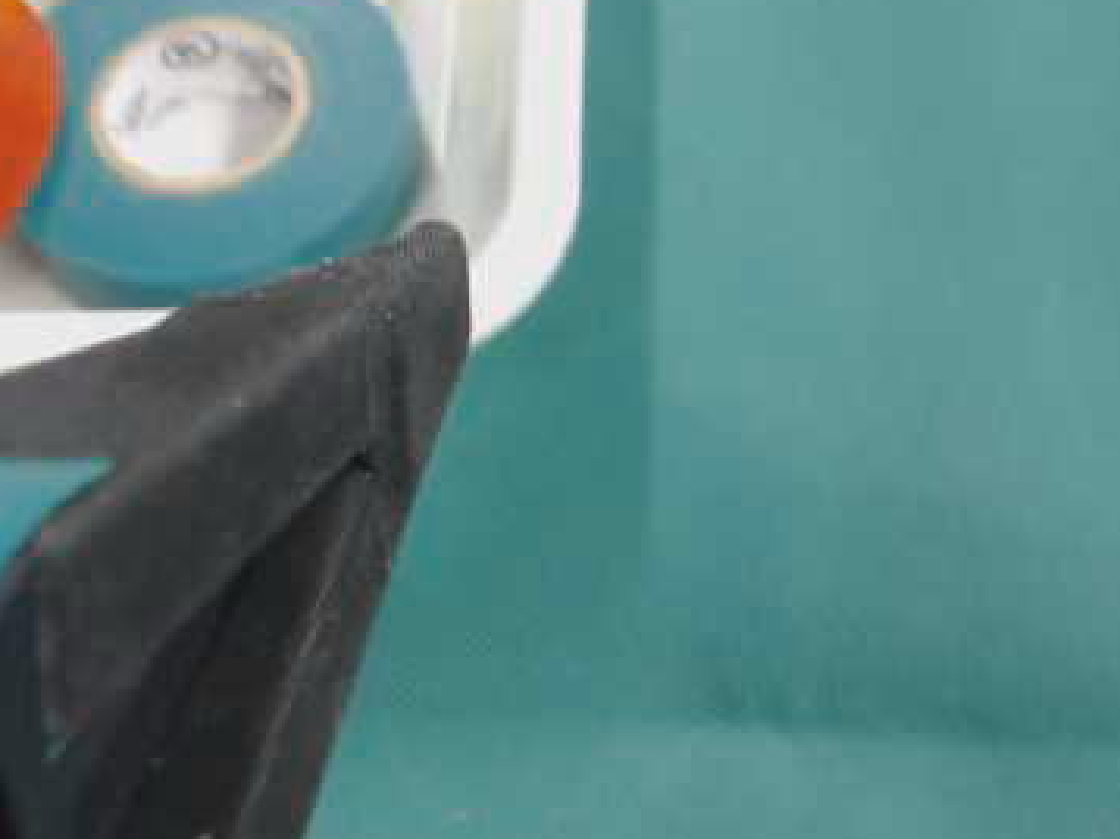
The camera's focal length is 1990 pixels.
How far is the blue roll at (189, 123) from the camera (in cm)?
33.4
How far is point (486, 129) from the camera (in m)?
0.36
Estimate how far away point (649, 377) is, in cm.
33.7
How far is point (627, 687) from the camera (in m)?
0.31
